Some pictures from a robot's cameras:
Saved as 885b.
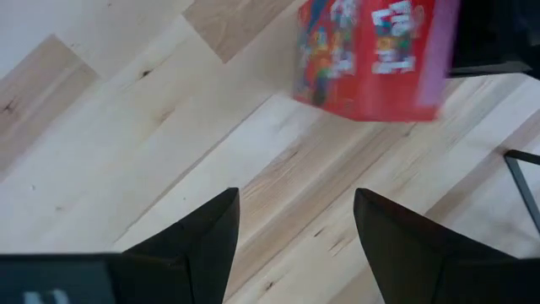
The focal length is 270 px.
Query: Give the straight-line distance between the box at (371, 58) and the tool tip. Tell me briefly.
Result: Roughly 7.9 cm.
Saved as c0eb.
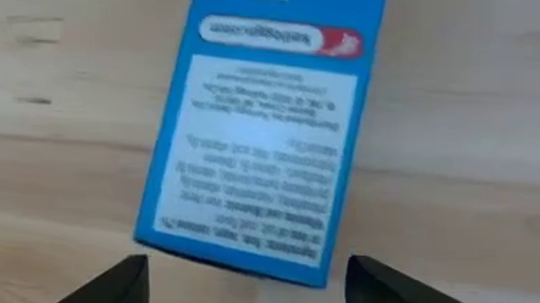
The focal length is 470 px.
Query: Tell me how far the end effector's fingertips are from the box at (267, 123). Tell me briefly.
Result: About 3.5 cm from the box at (267, 123).
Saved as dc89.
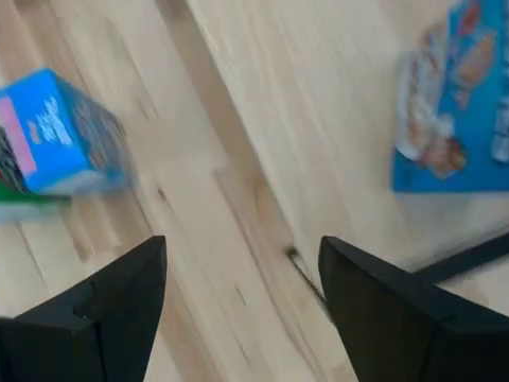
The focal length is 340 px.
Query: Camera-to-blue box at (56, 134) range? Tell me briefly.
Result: About 21.8 cm.
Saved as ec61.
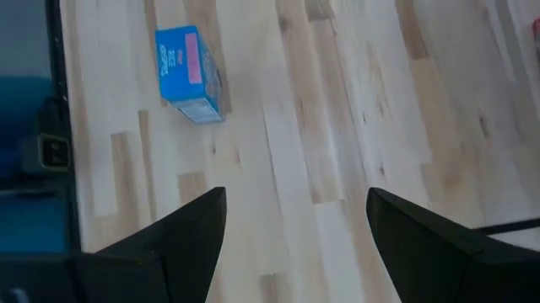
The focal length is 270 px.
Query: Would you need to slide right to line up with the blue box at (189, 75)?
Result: no
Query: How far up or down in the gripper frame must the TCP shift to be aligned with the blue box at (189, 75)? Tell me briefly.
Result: It's 3.5 cm up.
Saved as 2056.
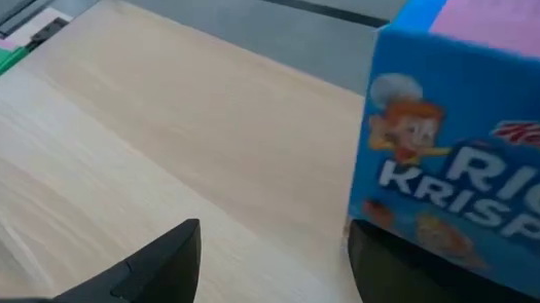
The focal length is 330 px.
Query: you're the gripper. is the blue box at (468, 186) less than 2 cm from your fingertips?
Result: no
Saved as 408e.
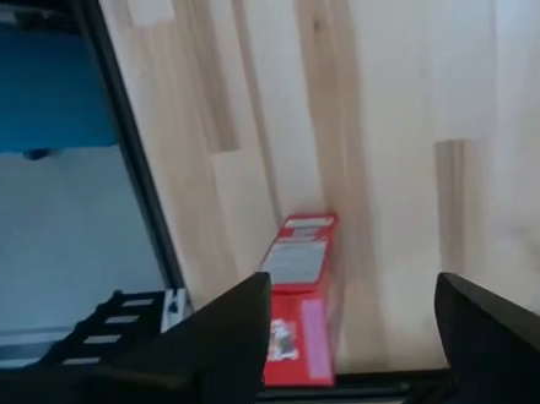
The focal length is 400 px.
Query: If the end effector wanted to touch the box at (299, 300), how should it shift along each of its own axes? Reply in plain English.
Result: 2.0 cm to the left, 6.2 cm down and 9.6 cm forward to reach the box at (299, 300).
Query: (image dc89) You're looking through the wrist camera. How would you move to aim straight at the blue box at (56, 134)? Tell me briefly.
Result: 11.1 cm to the left and 1.4 cm up.
